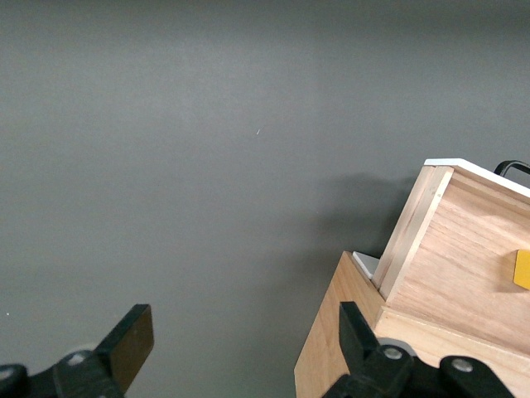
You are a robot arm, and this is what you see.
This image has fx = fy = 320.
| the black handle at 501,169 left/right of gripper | right |
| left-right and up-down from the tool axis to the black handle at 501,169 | right 0.303 m; up 0.083 m |
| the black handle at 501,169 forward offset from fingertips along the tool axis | 0.243 m |
